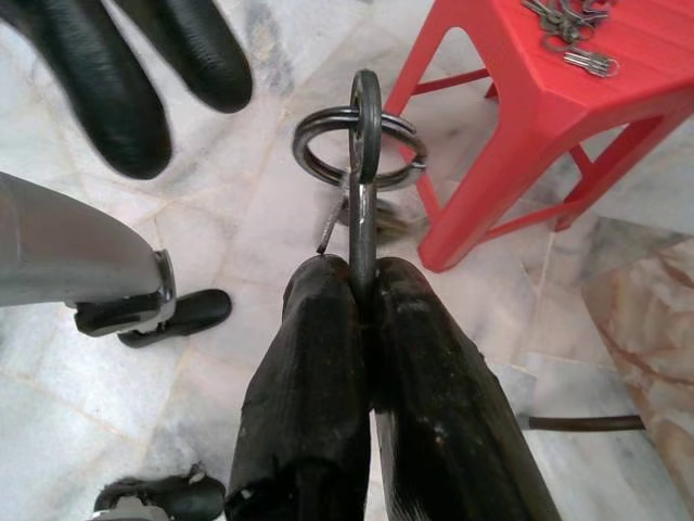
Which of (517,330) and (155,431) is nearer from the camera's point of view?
(155,431)

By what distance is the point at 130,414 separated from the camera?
735mm

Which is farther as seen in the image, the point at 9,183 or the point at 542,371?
the point at 542,371

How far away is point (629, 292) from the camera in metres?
0.549

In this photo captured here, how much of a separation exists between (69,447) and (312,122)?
827 millimetres

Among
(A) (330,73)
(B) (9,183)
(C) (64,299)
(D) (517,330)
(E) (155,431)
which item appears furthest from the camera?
(A) (330,73)

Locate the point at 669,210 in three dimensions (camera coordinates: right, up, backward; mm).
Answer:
(716, 95, -959)

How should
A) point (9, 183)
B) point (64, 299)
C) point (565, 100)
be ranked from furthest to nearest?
point (565, 100)
point (64, 299)
point (9, 183)

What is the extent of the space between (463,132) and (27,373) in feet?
3.176

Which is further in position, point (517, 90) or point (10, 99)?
point (10, 99)

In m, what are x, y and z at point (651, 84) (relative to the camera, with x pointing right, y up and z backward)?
(0.345, 0.191, -0.490)

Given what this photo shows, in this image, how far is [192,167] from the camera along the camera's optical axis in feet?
2.945

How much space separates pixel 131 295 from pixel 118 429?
41.8 cm

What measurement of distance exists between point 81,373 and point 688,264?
0.899 m

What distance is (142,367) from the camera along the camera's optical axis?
76.1 centimetres

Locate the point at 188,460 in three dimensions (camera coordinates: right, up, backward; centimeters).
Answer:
(-26.4, -34.5, -71.8)

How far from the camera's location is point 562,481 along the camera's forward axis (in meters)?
0.780

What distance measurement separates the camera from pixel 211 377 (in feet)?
2.512

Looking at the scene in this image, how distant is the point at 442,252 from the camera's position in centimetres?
80.3

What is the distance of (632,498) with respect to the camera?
787 mm

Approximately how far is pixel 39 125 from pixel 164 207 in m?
0.329

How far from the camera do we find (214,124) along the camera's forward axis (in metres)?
0.933

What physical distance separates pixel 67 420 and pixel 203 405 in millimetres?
223
